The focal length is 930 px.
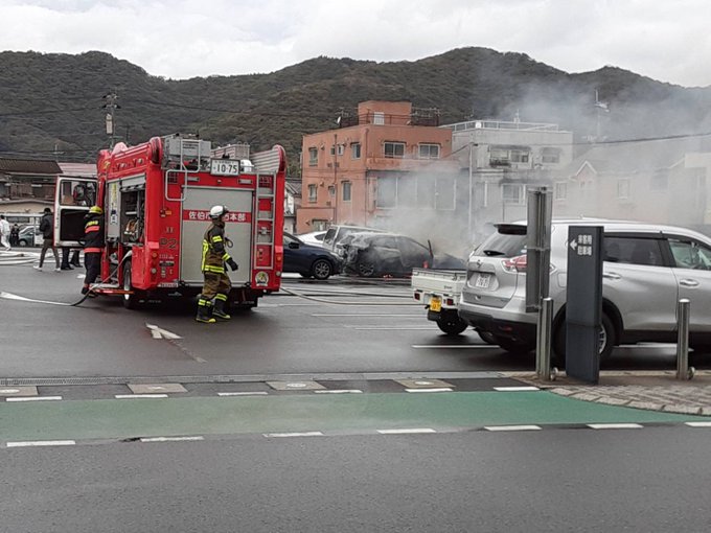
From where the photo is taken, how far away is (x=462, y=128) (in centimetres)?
5566

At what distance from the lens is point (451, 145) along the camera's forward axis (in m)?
56.9

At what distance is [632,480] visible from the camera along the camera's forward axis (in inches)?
248

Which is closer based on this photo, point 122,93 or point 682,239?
point 682,239

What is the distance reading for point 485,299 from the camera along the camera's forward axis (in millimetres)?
11719

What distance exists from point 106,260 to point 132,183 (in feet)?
7.35

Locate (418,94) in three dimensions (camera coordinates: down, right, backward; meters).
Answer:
(-10.62, 3.91, -57.12)

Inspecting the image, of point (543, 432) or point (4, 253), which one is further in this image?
point (4, 253)

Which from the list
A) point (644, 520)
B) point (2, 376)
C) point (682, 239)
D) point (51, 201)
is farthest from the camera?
point (51, 201)

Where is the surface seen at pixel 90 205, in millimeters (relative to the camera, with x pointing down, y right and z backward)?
(-1455, -6304, -22000)

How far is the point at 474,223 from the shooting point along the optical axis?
45.0 metres

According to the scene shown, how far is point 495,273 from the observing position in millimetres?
11633

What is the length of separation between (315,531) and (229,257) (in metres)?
10.1

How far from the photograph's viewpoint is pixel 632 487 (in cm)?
611

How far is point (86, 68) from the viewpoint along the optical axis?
71.9m

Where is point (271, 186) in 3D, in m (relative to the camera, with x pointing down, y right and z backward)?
(-1.44, -1.52, -16.66)

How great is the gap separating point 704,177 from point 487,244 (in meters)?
28.7

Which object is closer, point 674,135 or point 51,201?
point 674,135

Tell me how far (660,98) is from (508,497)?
28666 mm

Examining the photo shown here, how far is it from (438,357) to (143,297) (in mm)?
6479

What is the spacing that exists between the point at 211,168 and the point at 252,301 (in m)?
2.52

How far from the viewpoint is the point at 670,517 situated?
5477 millimetres

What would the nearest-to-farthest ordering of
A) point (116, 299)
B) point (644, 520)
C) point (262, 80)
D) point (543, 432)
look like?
point (644, 520) < point (543, 432) < point (116, 299) < point (262, 80)
